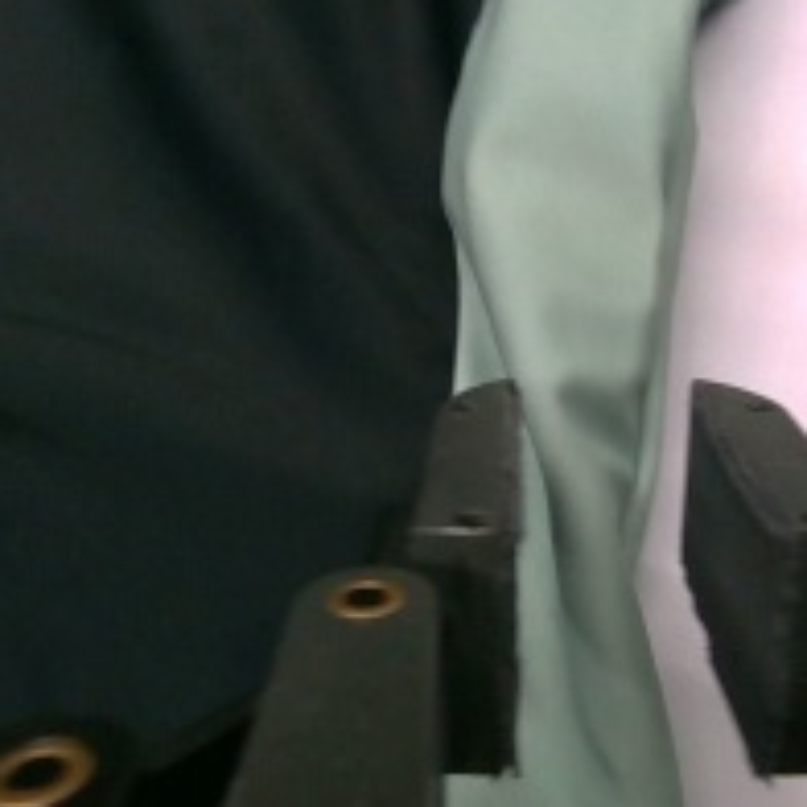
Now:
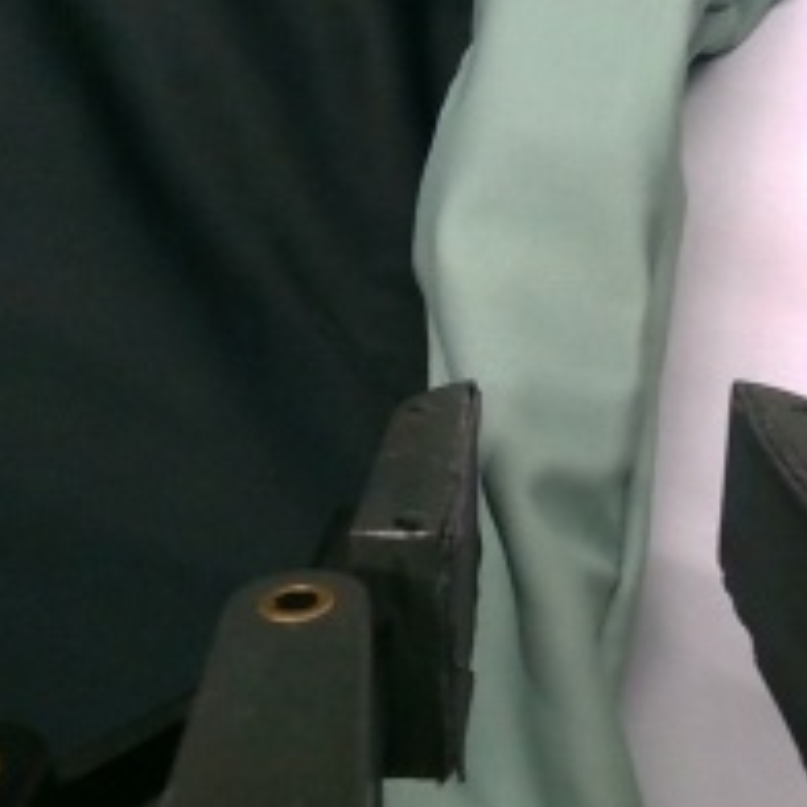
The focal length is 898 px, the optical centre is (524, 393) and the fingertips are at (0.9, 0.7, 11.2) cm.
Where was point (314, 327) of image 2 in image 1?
[345, 267]
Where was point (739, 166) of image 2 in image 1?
[746, 108]
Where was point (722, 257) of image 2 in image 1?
[729, 197]
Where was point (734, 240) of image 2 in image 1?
[741, 180]
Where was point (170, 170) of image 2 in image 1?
[206, 119]
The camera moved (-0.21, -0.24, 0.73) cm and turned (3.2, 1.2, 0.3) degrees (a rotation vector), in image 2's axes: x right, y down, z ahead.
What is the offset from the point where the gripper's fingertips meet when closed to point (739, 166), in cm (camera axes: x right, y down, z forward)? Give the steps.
In image 1: (746, 108)
Lens distortion: small
With the camera's turn undone = (746, 108) rotated by (-3.2, -1.2, -0.3) degrees = (721, 162)
Disparity in x = 721 − 739 = -18 px
Pixels from centre = 721 − 524 = 197 px
Depth = (focal length × move right − pixels from centre × move ahead) ÷ disparity = (898 × (-0.21) − 197 × 0.73) ÷ (-18) = (-188.58 − 143.81) ÷ (-18) = -332.39 ÷ (-18) = 18.5 cm
Right of the camera = (x − centre x) × depth ÷ focal length = (739 − 524) × 18.5 ÷ 898 = 4.4 cm
Down from the camera = (y − centre y) × depth ÷ focal length = (166 − 393) × 18.5 ÷ 898 = -4.7 cm
From the fingertips = (right, down, depth) − fingertips = (4.4, -4.7, 18.5) − (0.9, 0.7, 11.2) = (3.5, -5.4, 7.3) cm
Would the fingertips close on that exact spot? no
